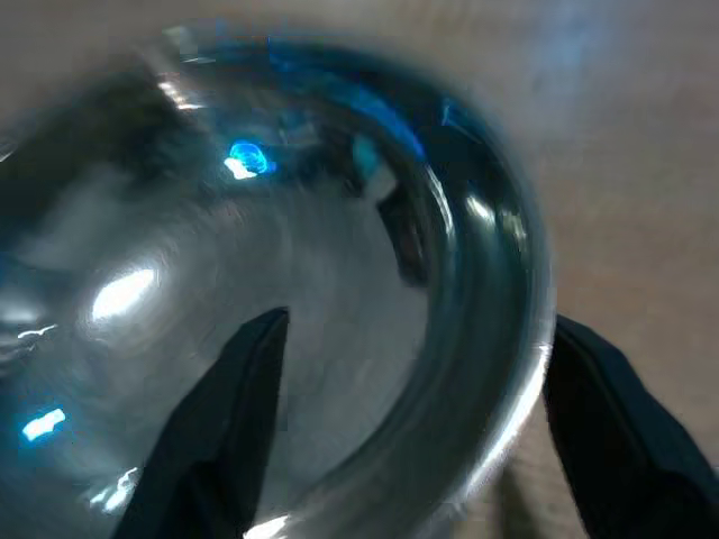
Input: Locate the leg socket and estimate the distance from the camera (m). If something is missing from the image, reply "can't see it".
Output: can't see it
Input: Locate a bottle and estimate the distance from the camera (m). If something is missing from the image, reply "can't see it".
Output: can't see it
